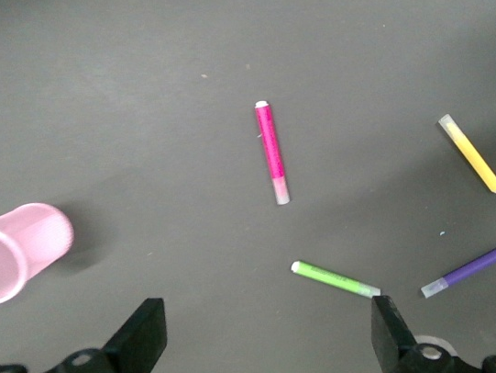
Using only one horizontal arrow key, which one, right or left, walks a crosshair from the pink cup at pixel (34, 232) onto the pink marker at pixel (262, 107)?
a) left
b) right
b)

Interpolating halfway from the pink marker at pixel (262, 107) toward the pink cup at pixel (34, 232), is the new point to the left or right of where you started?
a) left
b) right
a)

